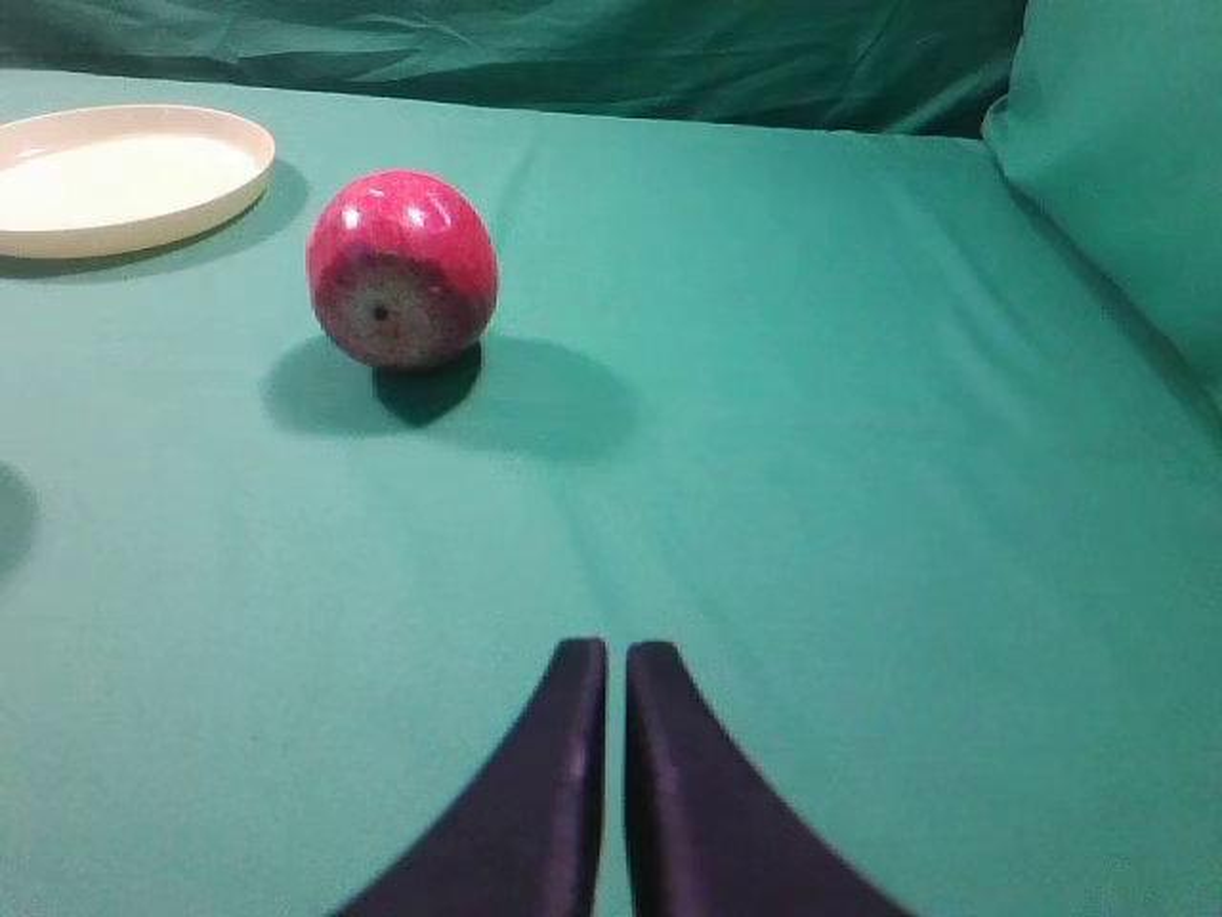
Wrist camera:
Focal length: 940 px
Prompt: I'm wondering how far the plate at (125,180) is from the apple at (400,268). Report lengths in cm.
Response: 29.0 centimeters

Prompt: I'm curious how wide the apple is. Report lengths in cm.
Response: 7.5 centimeters

Prompt: In this image, which is closer: the apple or the plate?
Response: The apple

